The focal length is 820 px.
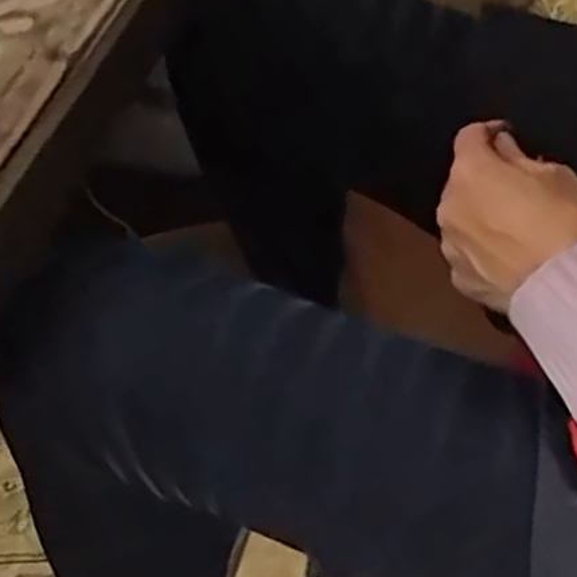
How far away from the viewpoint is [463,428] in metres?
0.343

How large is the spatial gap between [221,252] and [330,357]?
31.6 centimetres

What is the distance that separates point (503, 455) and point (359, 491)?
0.062 meters

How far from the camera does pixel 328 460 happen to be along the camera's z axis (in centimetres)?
33.3

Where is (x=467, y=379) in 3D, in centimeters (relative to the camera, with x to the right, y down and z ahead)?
(8.0, 4.1, 36.1)

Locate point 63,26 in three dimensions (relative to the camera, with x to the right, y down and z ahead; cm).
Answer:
(-10.5, -12.2, 38.7)

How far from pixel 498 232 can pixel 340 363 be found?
98 millimetres

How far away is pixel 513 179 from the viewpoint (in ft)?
1.263

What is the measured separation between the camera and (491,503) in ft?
1.100

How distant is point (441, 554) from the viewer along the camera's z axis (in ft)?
1.101

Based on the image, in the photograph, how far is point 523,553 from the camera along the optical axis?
33.4cm

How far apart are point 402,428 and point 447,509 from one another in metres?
0.038

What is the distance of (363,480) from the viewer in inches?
13.20

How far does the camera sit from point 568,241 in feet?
1.181

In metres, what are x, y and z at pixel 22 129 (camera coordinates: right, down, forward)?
(-0.110, -0.066, 0.343)

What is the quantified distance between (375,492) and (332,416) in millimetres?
36

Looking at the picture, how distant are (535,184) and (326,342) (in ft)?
0.406

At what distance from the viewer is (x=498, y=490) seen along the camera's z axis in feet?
1.099
